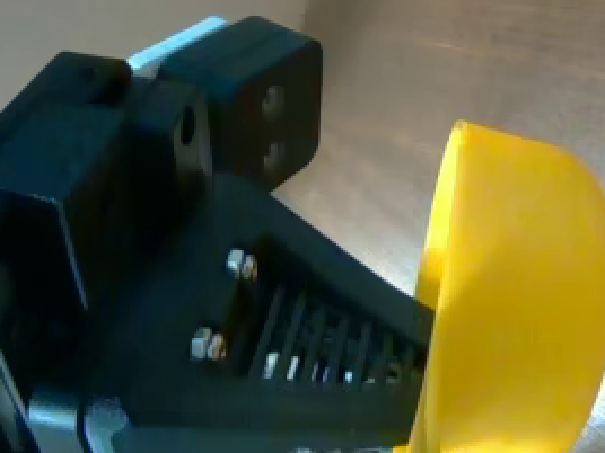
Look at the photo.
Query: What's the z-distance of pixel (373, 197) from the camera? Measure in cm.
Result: I'd say 62.1 cm.
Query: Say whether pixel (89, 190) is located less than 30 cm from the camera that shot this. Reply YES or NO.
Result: YES
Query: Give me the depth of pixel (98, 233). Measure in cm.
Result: Roughly 13.3 cm from the viewpoint.
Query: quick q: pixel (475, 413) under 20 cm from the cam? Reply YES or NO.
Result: YES
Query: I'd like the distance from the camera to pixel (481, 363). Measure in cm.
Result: Close to 10.2 cm.
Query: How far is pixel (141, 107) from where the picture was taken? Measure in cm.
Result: About 14.2 cm.
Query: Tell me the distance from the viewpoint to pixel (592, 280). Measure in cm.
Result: Depth: 10.7 cm.
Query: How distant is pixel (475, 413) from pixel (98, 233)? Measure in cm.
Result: Around 7.1 cm, point to point.
